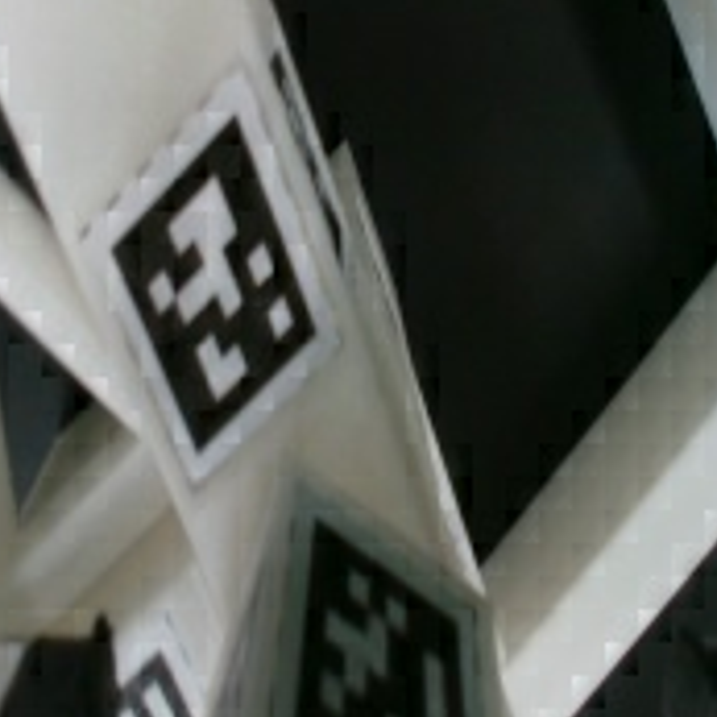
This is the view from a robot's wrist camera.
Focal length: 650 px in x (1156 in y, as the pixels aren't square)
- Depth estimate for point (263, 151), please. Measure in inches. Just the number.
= 3.4
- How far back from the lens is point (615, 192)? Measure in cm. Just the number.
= 19.0
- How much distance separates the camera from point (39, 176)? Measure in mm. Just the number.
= 86
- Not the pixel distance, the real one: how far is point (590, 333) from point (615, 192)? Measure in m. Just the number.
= 0.025
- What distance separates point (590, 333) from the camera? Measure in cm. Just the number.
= 19.9
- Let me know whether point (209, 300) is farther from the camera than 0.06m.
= Yes.
